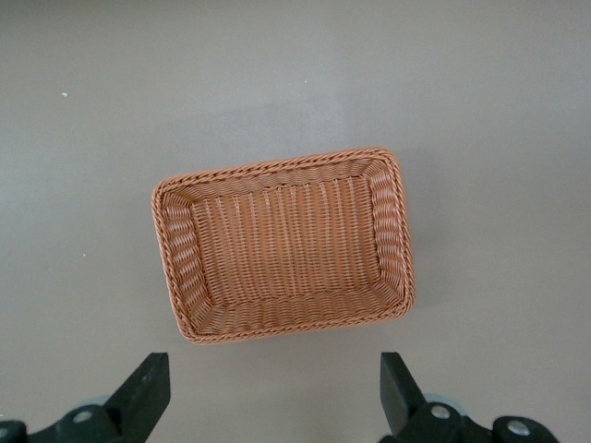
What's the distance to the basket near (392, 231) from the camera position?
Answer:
Around 511 mm.
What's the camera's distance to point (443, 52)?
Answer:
It's about 522 mm away.
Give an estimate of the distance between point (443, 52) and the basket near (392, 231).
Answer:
I'd say 275 mm.
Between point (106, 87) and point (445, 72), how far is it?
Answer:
Estimated: 506 mm.
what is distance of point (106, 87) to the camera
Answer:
Point (106, 87) sits about 533 mm away.
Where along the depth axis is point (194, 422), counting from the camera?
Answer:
Its depth is about 599 mm.
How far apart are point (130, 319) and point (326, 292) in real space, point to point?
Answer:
Just about 321 mm.
